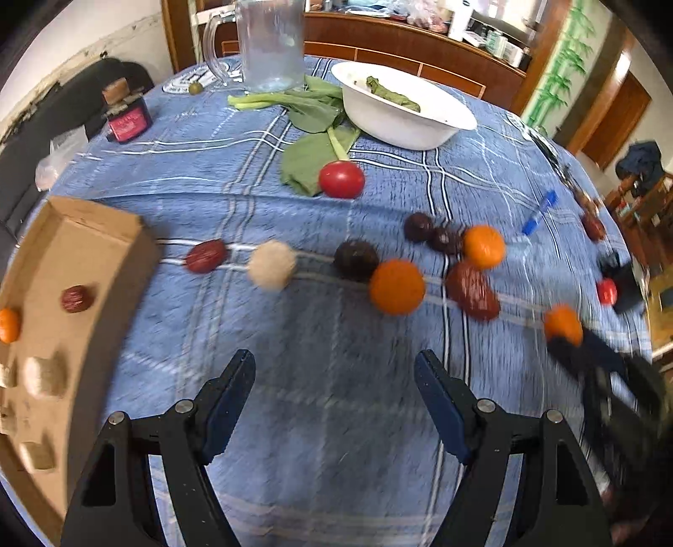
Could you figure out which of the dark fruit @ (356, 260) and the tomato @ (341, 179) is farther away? tomato
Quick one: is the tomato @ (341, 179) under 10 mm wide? no
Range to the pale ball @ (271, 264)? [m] 0.141
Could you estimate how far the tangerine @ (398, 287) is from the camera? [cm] 13.4
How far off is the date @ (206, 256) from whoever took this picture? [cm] 14.6
